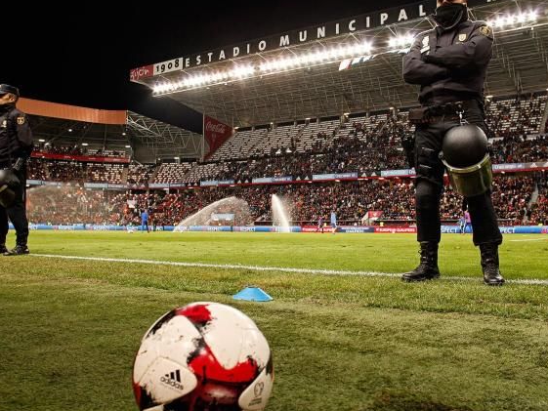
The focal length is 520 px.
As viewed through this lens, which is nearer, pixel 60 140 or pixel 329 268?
pixel 329 268

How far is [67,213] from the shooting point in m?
53.5

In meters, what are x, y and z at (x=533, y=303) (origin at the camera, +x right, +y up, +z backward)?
(1.82, -0.68, -3.57)

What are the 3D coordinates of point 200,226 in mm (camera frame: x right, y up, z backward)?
(-5895, -1718, -42606)

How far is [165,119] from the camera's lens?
6321 centimetres

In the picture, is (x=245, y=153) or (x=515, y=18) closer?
(x=515, y=18)

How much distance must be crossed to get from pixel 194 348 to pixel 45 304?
2.80 m

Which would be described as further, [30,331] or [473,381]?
[30,331]

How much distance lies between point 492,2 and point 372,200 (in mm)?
16750

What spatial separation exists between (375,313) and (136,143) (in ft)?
205

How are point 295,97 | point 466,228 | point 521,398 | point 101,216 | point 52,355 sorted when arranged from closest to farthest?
point 521,398
point 52,355
point 466,228
point 295,97
point 101,216

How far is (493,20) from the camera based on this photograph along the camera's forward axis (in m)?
29.4

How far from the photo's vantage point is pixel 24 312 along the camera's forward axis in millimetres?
3559

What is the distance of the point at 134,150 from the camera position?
63.2 meters

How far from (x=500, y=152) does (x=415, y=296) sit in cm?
3527

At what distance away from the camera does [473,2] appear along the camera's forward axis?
28.5 m

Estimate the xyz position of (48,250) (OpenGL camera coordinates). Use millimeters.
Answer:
(-4385, -868, -10390)

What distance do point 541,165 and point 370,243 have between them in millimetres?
23466

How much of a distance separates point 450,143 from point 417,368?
272 centimetres

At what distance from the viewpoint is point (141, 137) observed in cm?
6181

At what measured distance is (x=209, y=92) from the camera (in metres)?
47.0

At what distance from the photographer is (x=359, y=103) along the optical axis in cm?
4677

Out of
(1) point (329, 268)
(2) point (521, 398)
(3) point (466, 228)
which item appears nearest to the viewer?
(2) point (521, 398)
